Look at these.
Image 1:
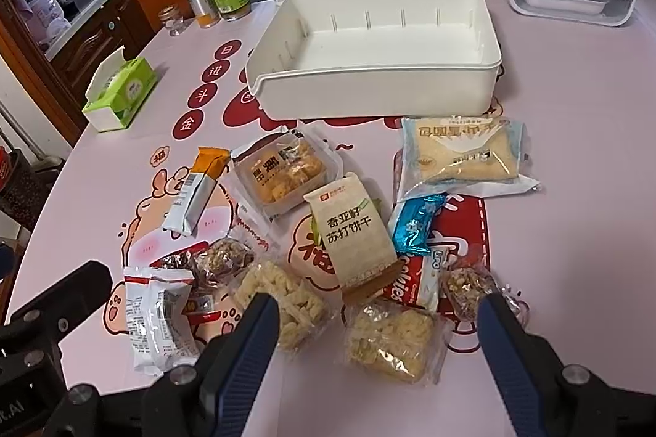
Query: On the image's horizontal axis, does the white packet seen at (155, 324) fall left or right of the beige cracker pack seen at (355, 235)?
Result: Left
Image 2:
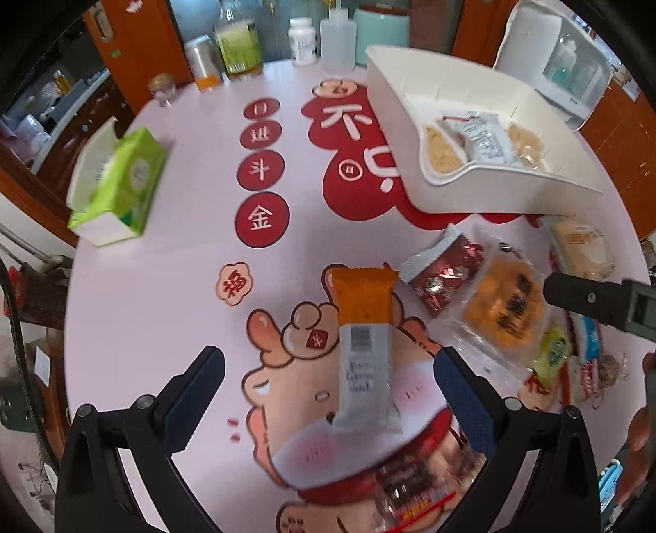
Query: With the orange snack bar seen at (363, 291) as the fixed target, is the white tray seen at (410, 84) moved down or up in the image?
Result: Down
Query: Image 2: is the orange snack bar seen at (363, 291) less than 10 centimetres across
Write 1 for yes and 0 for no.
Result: 1
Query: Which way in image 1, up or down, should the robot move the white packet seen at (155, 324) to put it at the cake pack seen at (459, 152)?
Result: Up
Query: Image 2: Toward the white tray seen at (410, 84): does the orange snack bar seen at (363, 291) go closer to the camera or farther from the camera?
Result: Farther
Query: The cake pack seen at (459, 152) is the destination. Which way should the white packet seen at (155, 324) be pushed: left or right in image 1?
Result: Right
